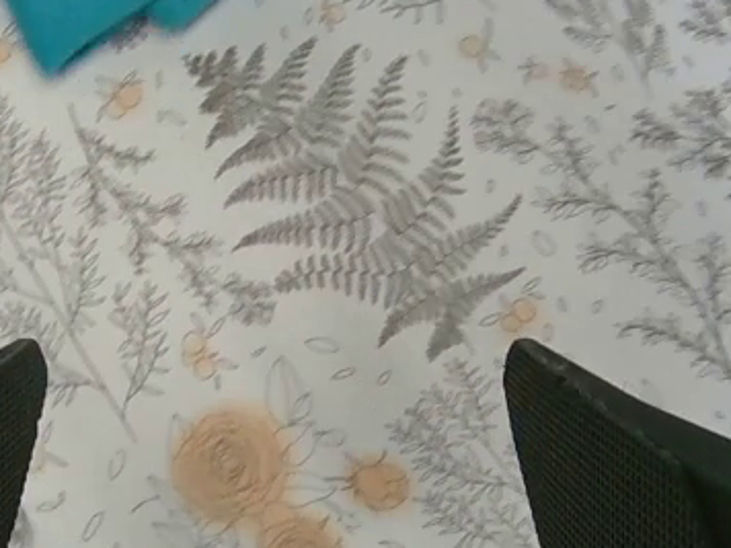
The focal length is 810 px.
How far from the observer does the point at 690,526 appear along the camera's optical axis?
86 mm

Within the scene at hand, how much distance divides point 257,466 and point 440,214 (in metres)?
0.118

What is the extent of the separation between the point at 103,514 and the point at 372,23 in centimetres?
21.9

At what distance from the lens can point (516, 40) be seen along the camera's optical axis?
1.062 feet

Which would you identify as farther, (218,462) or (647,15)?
(647,15)

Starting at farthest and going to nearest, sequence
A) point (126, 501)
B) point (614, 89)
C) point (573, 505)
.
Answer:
point (614, 89), point (126, 501), point (573, 505)

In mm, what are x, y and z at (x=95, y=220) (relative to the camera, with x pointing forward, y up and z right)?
(313, 21, -108)

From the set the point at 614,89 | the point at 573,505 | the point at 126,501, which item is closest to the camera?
the point at 573,505

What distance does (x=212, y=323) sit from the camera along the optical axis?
0.308 metres

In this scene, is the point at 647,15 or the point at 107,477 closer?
the point at 107,477

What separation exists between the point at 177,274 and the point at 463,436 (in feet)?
0.407

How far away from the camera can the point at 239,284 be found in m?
0.310

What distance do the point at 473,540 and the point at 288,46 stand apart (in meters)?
0.202

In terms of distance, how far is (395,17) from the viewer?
0.325 m

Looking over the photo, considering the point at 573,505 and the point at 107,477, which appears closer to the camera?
the point at 573,505

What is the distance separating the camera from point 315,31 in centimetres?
32.4

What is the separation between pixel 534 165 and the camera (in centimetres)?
31.7

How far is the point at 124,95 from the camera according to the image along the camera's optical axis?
320 mm

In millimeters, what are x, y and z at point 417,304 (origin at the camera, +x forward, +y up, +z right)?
(309, -12, 19)

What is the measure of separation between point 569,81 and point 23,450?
10.09 inches

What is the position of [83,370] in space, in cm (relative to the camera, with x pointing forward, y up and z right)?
(30.5, -3.8, -11.0)

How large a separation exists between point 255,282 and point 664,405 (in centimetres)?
15.7

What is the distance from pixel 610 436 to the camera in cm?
10.6
